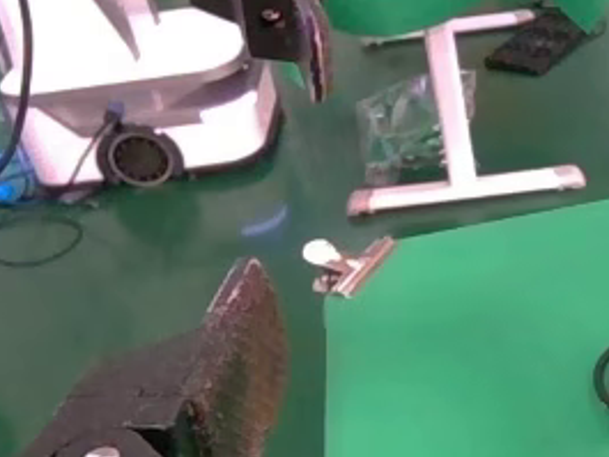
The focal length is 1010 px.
Can you tell how far pixel (x=605, y=53) is from the camera?
A) 101 centimeters B) 145 centimeters C) 209 centimeters D) 70 centimeters

A

the depth at pixel (x=401, y=435)?
A) 62 centimeters B) 28 centimeters C) 42 centimeters D) 92 centimeters

A

Pixel (x=322, y=272) further away than pixel (x=607, y=63)?
A) No B) Yes

A

Which is nearer in depth, pixel (x=350, y=152) or pixel (x=19, y=377)?
A) pixel (x=350, y=152) B) pixel (x=19, y=377)

B

Report the depth value at pixel (x=35, y=182).
A) 101 centimeters B) 34 centimeters C) 49 centimeters D) 70 centimeters

A

